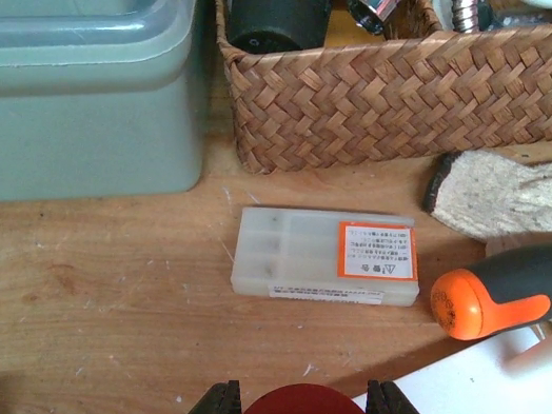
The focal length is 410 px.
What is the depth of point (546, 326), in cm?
21.9
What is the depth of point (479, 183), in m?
0.26
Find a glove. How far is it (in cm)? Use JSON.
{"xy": [548, 195], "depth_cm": 24.5}
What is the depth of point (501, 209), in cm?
24.6
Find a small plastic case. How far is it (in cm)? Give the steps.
Pixel: (324, 256)
Endpoints: (236, 249), (416, 261)
Size in pixels = √((416 - 236)² + (261 - 249)²) = 180 px
Actual size ≈ 9.6 cm
Distance = focal length × actual size / size in pixels = 410 × 9.6 / 180 = 21.9 cm
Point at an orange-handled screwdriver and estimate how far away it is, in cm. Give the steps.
Pixel: (527, 295)
Endpoints: (525, 248), (544, 317)
Size in pixels = √((544 - 525)² + (317 - 248)²) = 72 px
Actual size ≈ 3.4 cm
Distance = focal length × actual size / size in pixels = 410 × 3.4 / 72 = 19.4 cm
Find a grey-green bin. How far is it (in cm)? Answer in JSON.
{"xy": [74, 95], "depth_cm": 17.1}
